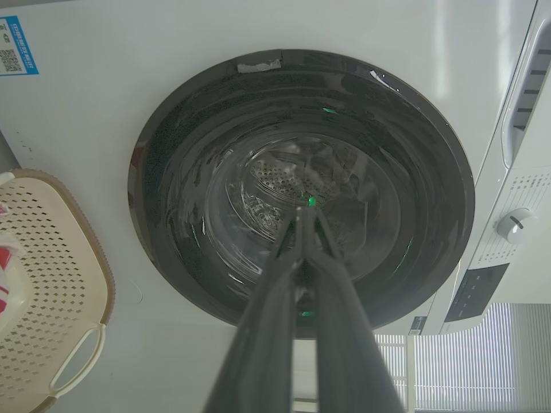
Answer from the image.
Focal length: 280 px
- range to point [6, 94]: 0.425 m.
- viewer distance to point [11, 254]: 0.498 m.
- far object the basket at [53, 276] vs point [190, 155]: The basket at [53, 276].
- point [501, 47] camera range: 0.282 m.
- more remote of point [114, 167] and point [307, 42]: Point [114, 167].
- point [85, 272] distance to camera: 0.530 m.
